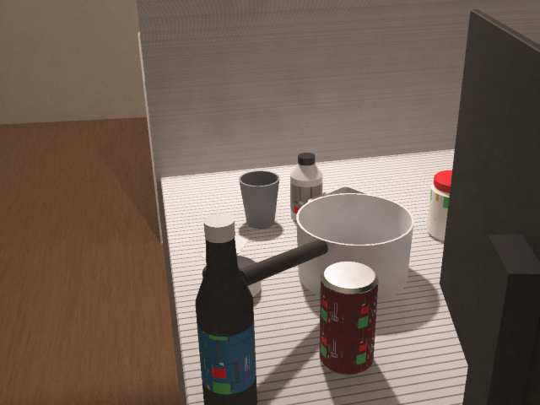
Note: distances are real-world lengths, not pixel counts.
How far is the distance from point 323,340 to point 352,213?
0.303 metres

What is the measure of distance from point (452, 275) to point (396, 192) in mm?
535

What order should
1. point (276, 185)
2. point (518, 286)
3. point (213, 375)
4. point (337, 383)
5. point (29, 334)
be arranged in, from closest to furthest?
point (518, 286) < point (213, 375) < point (337, 383) < point (276, 185) < point (29, 334)

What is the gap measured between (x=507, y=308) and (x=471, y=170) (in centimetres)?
21.4

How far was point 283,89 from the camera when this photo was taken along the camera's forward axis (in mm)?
1268

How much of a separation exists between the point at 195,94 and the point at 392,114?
0.434 metres

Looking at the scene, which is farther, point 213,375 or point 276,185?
point 276,185

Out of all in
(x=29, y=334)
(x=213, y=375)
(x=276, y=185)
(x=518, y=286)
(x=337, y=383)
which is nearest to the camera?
(x=518, y=286)

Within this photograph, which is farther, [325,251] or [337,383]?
[325,251]

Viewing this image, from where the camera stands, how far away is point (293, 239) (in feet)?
3.401

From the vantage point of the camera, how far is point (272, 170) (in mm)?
1319

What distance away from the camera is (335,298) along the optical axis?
68.5 centimetres

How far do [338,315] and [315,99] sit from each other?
693 millimetres

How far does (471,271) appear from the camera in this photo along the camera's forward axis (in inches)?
23.56

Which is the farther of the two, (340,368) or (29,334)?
(29,334)

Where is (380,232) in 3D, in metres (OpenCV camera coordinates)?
(0.175, 0.048, 0.976)

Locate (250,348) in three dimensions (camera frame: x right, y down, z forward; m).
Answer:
(-0.021, 0.153, 0.640)

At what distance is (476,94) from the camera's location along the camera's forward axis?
0.584 m

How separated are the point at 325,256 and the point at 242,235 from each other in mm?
242

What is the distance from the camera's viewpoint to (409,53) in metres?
1.292

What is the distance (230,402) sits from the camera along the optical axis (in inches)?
25.71

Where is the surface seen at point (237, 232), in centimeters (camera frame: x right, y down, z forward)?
(-5.6, 5.2, 106.3)

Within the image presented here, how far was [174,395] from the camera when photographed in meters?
1.635
